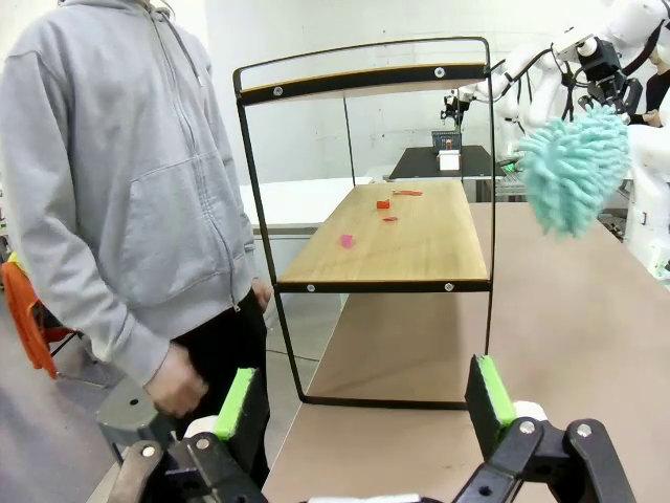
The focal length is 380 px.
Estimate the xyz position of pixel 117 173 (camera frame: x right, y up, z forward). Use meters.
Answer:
(-0.305, 0.117, 0.460)

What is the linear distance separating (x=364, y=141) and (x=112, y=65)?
3.205 metres

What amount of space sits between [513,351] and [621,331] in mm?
184

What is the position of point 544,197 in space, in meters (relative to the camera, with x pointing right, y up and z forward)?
(0.178, 0.051, 0.288)

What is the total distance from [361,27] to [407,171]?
184.7cm

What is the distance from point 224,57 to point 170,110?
1623 millimetres

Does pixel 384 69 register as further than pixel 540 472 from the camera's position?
Yes

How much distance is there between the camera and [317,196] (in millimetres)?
1330

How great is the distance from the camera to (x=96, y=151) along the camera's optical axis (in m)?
0.430

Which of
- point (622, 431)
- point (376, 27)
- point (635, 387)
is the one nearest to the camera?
point (622, 431)

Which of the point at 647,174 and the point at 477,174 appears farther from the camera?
the point at 477,174

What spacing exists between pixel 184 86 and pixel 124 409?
3.307ft

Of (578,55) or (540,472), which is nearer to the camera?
(540,472)

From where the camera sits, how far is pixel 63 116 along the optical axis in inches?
14.99

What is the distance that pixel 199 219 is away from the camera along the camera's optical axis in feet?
1.877

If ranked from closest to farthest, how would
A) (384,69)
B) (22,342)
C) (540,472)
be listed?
(540,472) < (384,69) < (22,342)

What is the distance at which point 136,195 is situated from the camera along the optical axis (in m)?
0.487

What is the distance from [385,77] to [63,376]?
2.359 m

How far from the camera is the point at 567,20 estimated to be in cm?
243.4

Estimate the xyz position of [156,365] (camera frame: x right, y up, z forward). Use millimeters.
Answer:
(-238, -142, 449)

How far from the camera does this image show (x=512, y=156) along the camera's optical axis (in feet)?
7.287

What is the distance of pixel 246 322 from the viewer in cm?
71.1

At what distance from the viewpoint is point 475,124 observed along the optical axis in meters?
2.800
